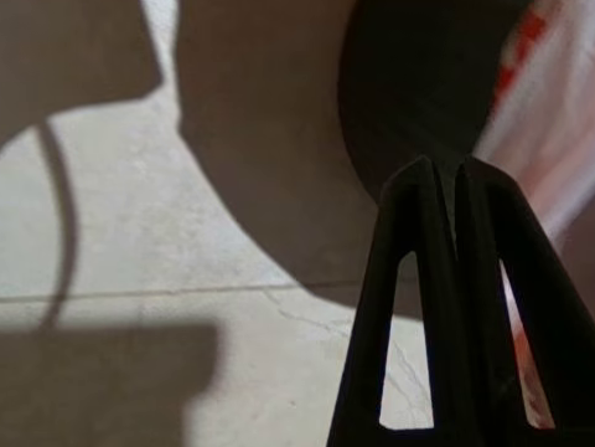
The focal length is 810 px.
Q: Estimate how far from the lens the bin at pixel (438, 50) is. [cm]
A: Approximately 29.8 cm.
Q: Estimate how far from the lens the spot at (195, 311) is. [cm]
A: Approximately 41.1 cm.
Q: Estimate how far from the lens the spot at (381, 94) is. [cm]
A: Approximately 34.3 cm.
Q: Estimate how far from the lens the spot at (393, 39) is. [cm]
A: Approximately 33.3 cm.
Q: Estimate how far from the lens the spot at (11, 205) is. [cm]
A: Approximately 36.9 cm.
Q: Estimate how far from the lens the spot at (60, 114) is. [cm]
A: Approximately 36.0 cm.
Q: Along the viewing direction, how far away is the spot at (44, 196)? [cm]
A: About 37.1 cm from the camera.
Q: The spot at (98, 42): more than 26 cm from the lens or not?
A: Yes
